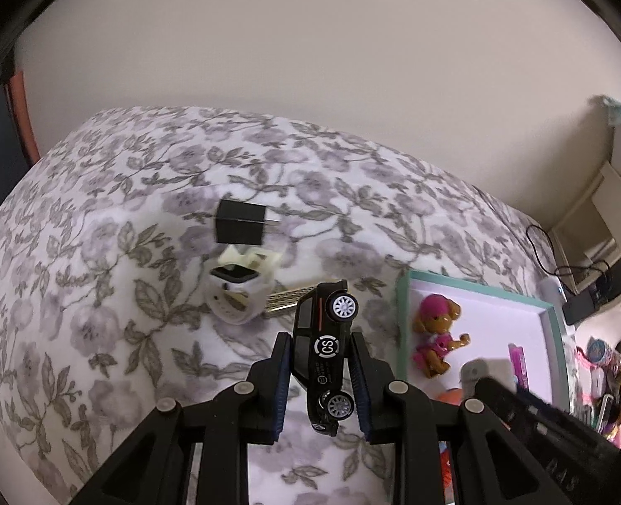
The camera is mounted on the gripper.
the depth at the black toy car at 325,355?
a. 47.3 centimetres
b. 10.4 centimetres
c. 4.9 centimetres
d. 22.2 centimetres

b

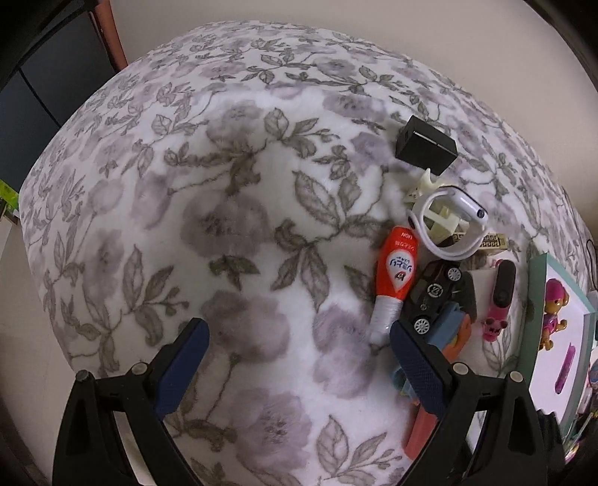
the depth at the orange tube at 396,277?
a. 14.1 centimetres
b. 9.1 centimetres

a

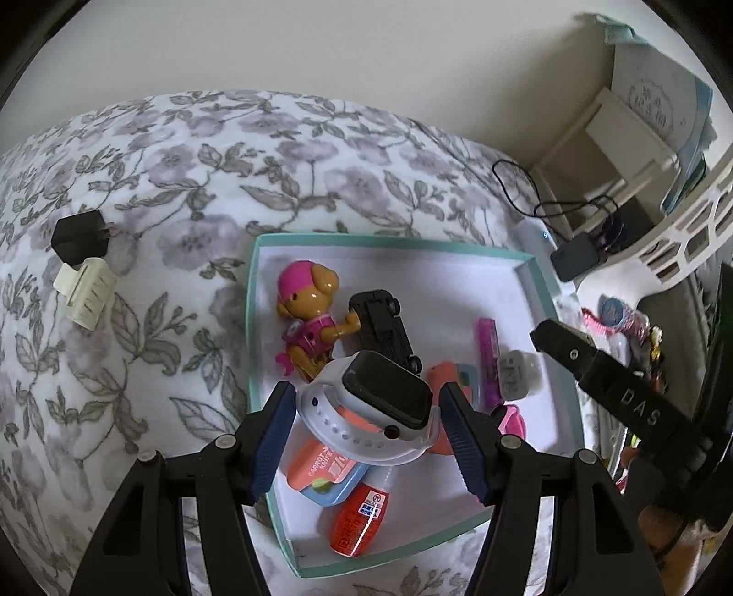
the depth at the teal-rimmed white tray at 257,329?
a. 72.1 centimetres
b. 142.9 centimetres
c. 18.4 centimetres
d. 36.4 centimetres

c

